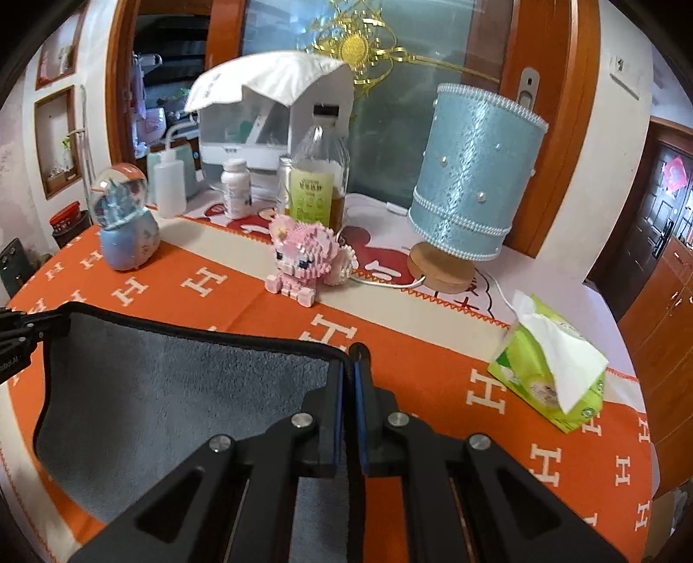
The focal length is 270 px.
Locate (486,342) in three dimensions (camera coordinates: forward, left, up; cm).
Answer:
(27.8, -16.3, -5.3)

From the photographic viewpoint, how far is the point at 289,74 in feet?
0.965

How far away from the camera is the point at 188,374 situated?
16.0 centimetres

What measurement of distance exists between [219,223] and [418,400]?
15.88 inches

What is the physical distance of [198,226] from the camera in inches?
15.37

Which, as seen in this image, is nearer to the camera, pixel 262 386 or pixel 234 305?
pixel 262 386

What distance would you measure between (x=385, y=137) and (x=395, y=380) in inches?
19.32

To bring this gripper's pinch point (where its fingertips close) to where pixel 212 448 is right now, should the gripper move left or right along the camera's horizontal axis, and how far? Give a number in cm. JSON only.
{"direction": "left", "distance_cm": 4.0}

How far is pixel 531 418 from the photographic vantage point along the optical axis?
20.5cm

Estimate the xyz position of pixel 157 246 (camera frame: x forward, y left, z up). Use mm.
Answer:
(320, 287, 77)

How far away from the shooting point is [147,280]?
283mm

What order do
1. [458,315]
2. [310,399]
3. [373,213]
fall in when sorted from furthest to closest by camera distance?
[373,213] → [458,315] → [310,399]

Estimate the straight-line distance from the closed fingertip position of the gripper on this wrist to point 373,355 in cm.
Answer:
12.6

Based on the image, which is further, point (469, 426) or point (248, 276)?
point (248, 276)

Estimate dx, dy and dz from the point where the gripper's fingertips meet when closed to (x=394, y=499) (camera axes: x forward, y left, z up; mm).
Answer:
(24, -34, -114)

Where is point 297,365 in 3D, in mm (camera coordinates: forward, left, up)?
(153, 30, -41)

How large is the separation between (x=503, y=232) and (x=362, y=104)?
0.408 metres

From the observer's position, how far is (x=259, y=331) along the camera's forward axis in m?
0.254

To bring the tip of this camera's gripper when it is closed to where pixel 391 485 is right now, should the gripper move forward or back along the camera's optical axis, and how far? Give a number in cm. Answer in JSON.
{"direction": "forward", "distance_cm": 3.2}

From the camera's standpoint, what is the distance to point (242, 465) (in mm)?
61

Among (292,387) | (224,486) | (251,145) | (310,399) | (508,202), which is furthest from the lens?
(251,145)

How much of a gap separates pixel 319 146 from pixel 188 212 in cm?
31.4

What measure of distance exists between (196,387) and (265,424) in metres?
0.060

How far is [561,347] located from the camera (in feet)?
0.611

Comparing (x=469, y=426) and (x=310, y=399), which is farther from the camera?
(x=469, y=426)

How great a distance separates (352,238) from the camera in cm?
40.7

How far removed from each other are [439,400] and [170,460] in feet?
0.753
